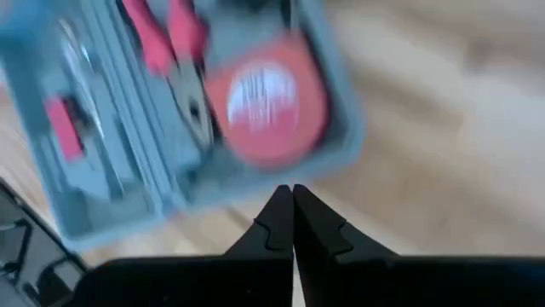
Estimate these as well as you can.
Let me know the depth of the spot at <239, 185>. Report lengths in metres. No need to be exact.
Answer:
approx. 0.17 m
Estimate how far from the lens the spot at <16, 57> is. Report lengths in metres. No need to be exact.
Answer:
approx. 0.23 m
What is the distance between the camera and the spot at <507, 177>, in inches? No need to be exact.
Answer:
approx. 5 in
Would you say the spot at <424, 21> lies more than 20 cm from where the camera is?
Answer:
no
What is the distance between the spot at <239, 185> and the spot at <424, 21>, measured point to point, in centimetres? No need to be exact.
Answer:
approx. 13 cm
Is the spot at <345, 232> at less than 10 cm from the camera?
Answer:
yes
